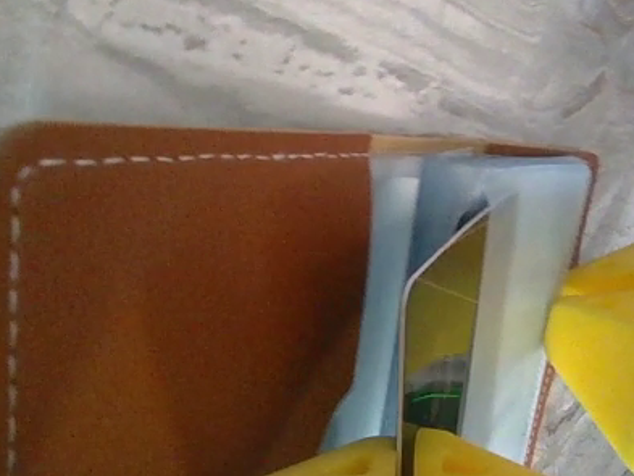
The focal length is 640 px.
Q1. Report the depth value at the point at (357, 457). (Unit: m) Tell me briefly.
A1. Roughly 0.081 metres.

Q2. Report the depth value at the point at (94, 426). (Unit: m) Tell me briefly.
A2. Roughly 0.074 metres.

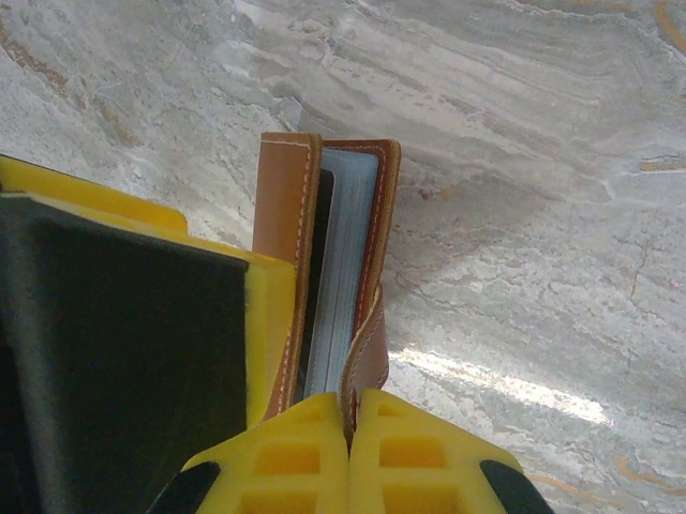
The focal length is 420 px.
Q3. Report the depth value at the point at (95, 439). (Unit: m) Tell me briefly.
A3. Roughly 0.064 metres.

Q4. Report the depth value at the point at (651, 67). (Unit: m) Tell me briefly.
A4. Roughly 0.135 metres.

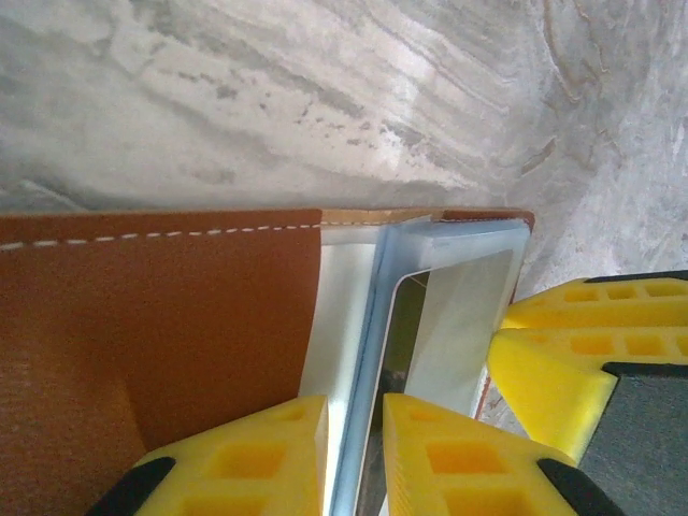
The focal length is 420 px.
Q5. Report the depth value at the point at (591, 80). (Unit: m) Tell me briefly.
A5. Roughly 0.154 metres.

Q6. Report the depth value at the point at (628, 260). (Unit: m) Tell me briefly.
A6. Roughly 0.312 metres.

